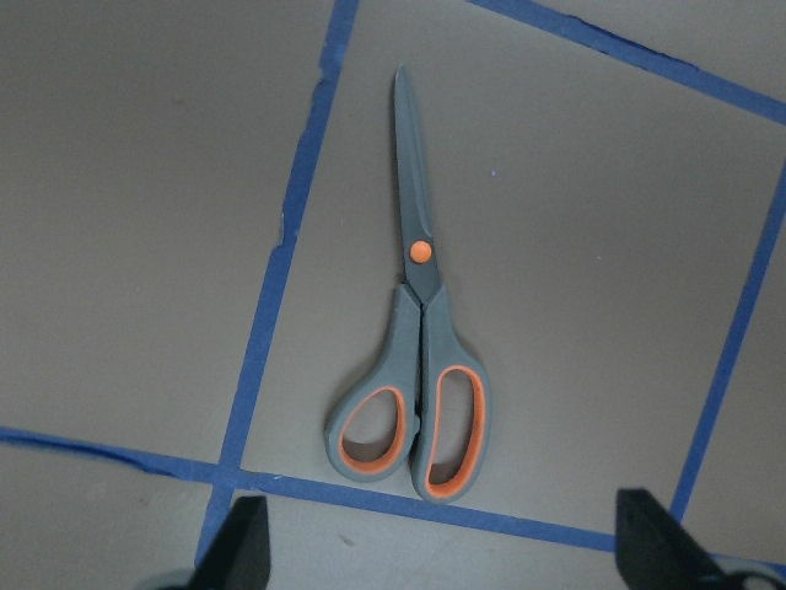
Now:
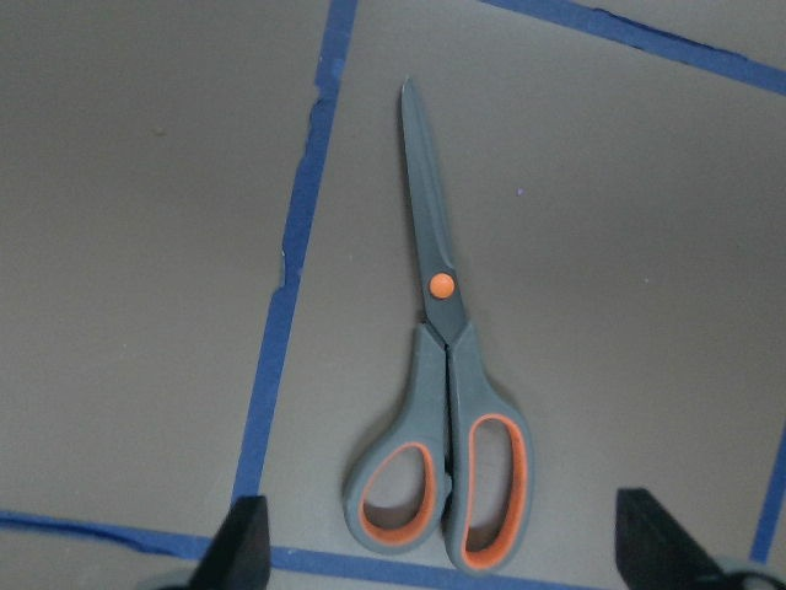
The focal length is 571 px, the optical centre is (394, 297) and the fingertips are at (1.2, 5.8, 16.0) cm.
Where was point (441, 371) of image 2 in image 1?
[416, 326]
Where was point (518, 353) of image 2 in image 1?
[483, 314]
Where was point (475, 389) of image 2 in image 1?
[445, 343]
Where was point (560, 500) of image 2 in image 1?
[513, 443]
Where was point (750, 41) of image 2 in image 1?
[703, 53]
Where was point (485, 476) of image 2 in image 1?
[449, 419]
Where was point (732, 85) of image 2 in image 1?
[683, 91]
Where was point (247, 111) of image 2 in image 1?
[257, 86]
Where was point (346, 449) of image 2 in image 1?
[330, 390]
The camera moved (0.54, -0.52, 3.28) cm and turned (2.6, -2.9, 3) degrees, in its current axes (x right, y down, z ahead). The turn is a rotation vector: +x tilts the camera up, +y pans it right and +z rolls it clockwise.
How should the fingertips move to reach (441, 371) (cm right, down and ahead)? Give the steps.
Same point in image 1: (416, 326)
Lens distortion: small
Without the rotation = (416, 326) rotated by (-2.6, 2.9, -3) degrees = (447, 350)
Disparity in y = 350 - 371 = -21 px
Pixels from centre = 350 - 297 = 53 px
Depth = (focal length × move down - pixels from centre × move ahead) / disparity = (571 × (-0.52) - 53 × 3.28) / (-21) = (-296.92 - 173.84) / (-21) = -470.76 / (-21) = 22.4 cm
Right of the camera = (x - centre x) × depth / focal length = (441 - 394) × 22.4 / 571 = 1.8 cm
Down from the camera = (y - centre y) × depth / focal length = (371 - 297) × 22.4 / 571 = 2.9 cm
From the fingertips = (right, down, depth) - fingertips = (1.8, 2.9, 22.4) - (1.2, 5.8, 16.0) = (0.6, -2.9, 6.4) cm
Between the fingers? no
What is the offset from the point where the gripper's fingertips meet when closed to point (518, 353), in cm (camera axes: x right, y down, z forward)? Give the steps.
Same point in image 1: (483, 314)
Lens distortion: small
Without the rotation = (483, 314) rotated by (-2.6, 2.9, -3) degrees = (515, 335)
Disparity in y = 335 - 353 = -18 px
Pixels from centre = 335 - 297 = 38 px
Depth = (focal length × move down - pixels from centre × move ahead) / disparity = (571 × (-0.52) - 38 × 3.28) / (-18) = (-296.92 - 124.64) / (-18) = -421.56 / (-18) = 23.4 cm
Right of the camera = (x - centre x) × depth / focal length = (518 - 394) × 23.4 / 571 = 5.1 cm
Down from the camera = (y - centre y) × depth / focal length = (353 - 297) × 23.4 / 571 = 2.3 cm
From the fingertips = (right, down, depth) - fingertips = (5.1, 2.3, 23.4) - (1.2, 5.8, 16.0) = (3.9, -3.5, 7.4) cm
Between the fingers? no
